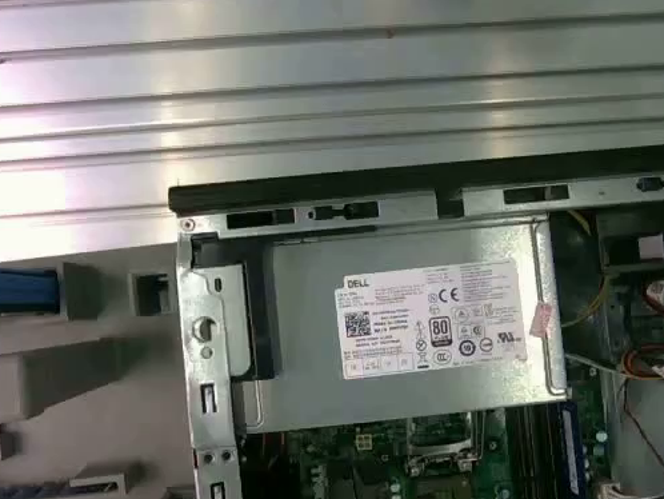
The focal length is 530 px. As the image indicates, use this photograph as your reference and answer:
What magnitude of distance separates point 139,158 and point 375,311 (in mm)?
245

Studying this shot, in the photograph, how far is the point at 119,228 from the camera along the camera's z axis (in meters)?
0.38

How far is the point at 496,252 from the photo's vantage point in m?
0.22

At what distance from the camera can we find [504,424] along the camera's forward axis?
0.35 m

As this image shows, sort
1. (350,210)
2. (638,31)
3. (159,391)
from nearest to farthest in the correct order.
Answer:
(350,210), (159,391), (638,31)

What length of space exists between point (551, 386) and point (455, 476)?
16.2cm

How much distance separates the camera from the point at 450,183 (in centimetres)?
21.5

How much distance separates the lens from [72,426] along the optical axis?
0.35 meters

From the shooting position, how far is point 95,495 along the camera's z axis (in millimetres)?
328

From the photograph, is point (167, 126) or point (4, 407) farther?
point (167, 126)

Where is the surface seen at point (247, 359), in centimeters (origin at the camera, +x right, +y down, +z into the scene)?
(-3.3, 4.3, 20.4)

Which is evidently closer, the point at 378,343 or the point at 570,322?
the point at 378,343

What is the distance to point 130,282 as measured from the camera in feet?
1.08

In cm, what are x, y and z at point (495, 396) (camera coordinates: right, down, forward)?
(6.8, 6.1, 21.8)

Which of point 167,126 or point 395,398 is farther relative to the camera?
point 167,126

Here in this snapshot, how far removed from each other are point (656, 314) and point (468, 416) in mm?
131

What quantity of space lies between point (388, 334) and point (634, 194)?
4.55 inches

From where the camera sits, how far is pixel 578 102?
1.325 feet

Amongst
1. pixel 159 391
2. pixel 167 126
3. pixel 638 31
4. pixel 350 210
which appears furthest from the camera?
pixel 638 31

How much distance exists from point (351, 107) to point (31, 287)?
24.5 cm

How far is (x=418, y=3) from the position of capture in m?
0.40

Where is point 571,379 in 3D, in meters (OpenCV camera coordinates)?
(0.164, 0.089, 0.360)

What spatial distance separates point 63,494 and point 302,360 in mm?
230
